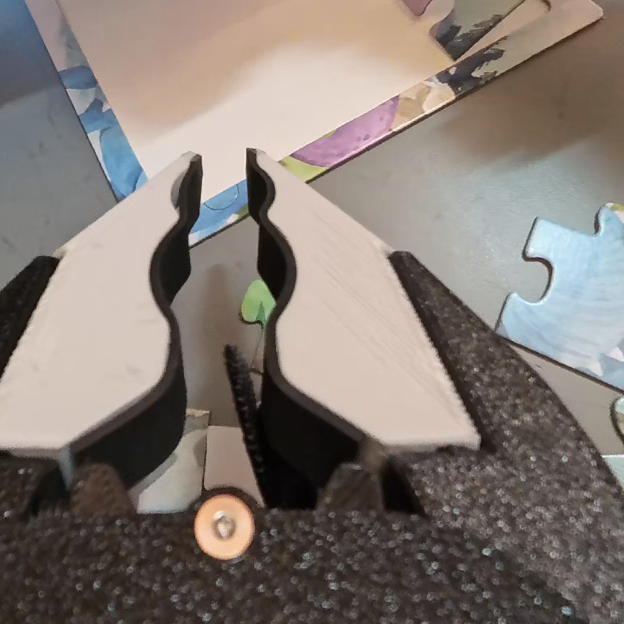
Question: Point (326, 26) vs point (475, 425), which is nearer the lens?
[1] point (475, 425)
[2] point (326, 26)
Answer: 1

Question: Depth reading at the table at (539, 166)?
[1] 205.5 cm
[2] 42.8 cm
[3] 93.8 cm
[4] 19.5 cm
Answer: 4

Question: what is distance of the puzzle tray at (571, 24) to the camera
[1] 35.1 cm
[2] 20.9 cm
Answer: 2

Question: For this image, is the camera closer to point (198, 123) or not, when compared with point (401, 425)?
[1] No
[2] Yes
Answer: 1

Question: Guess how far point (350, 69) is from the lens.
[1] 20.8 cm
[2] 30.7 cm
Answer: 1

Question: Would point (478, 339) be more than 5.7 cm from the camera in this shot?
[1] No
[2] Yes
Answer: 2

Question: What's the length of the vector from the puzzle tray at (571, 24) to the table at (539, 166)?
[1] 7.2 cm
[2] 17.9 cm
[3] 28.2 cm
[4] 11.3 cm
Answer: 1

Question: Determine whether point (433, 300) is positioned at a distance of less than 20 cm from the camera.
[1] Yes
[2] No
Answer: 1

